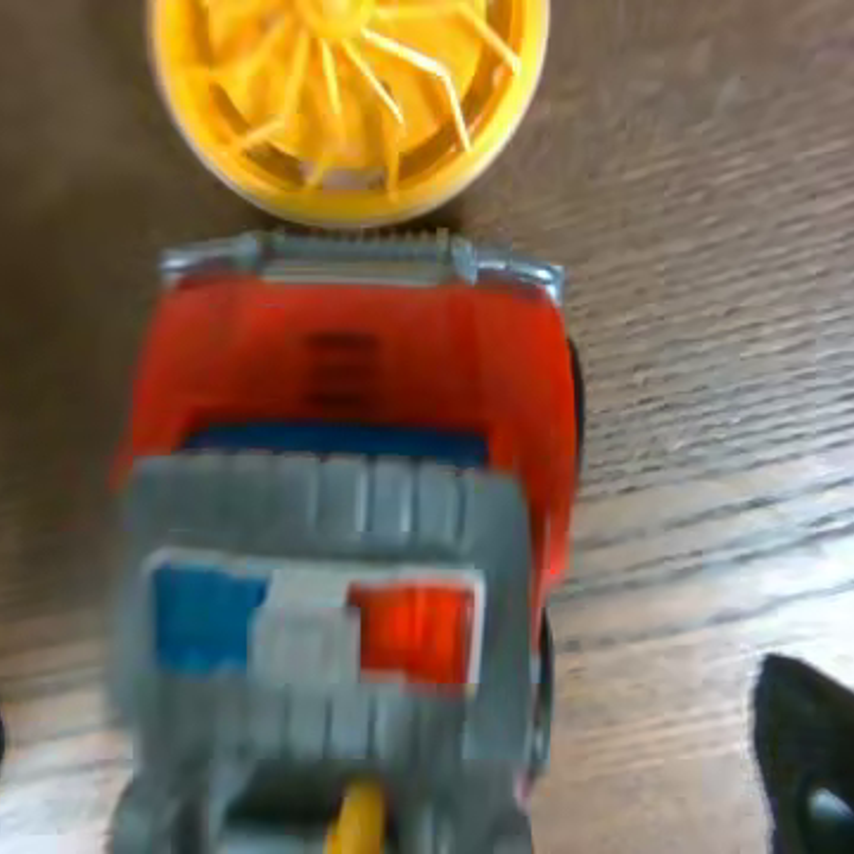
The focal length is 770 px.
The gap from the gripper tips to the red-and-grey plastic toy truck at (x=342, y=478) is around 38 mm.
